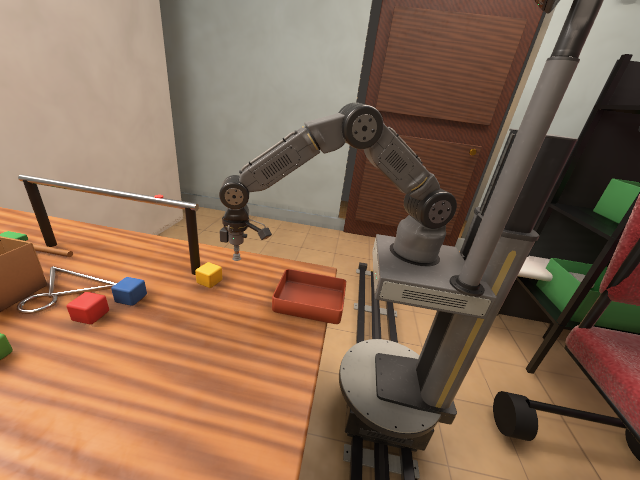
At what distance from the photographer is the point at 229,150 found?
2928 mm

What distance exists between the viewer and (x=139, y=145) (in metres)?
2.16

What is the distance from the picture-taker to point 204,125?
2856mm

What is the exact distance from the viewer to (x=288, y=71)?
2535 millimetres

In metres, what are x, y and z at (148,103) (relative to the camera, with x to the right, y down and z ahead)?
(-1.319, -1.050, 2.174)

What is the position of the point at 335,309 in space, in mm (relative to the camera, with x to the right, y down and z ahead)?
(44, 196, 796)

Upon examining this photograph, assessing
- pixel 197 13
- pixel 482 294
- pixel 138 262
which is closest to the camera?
pixel 482 294

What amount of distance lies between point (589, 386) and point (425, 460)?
1171 mm

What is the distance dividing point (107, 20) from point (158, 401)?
2280 millimetres

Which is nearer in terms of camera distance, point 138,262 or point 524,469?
point 138,262

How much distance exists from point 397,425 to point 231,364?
74.6 centimetres

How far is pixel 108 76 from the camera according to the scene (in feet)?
5.92

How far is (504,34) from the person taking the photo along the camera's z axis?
2120mm

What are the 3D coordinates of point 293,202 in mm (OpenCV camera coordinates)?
(-288, -407, 3070)

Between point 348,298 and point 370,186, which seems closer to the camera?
point 348,298

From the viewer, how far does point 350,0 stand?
7.392 ft

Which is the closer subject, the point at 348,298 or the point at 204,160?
the point at 348,298

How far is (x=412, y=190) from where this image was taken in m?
0.78

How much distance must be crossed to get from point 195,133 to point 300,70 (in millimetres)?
1243

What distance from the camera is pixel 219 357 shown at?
24.35 inches

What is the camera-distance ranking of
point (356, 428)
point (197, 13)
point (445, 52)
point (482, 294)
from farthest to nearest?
point (197, 13)
point (445, 52)
point (356, 428)
point (482, 294)

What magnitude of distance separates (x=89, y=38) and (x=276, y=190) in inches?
69.52

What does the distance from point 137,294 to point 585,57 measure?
130.03 inches
